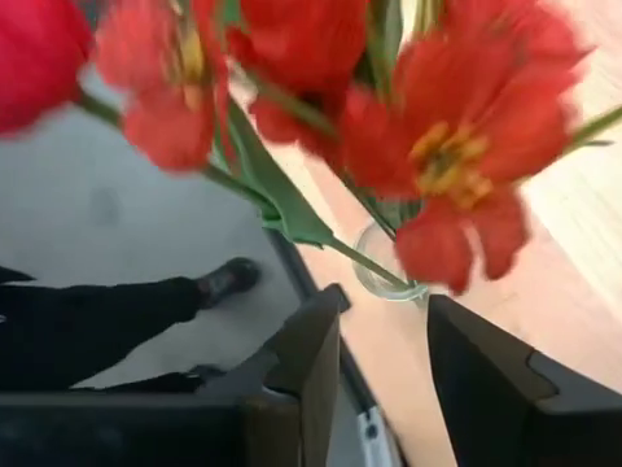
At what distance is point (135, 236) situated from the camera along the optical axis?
1597mm

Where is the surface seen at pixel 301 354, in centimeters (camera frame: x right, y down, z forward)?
(-0.1, 2.0, 7.0)

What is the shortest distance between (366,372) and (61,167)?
6.194ft

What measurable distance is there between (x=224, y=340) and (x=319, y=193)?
1.03 m

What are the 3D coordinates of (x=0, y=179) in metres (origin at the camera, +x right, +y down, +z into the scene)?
(-1.373, -0.239, 1.975)

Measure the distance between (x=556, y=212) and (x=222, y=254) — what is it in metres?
1.21

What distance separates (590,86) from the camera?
32.7 cm

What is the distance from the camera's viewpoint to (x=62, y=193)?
1800 mm

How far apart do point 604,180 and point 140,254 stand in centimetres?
151.7

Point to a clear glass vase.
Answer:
(390,278)

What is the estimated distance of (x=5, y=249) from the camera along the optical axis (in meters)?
1.86

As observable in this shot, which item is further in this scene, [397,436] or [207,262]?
[207,262]

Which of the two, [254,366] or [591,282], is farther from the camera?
[591,282]

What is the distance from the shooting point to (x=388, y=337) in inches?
13.65

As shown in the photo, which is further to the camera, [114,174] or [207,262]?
[114,174]

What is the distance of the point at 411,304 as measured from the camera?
1.133 ft

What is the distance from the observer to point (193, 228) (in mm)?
1496

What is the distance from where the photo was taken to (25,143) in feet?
6.47
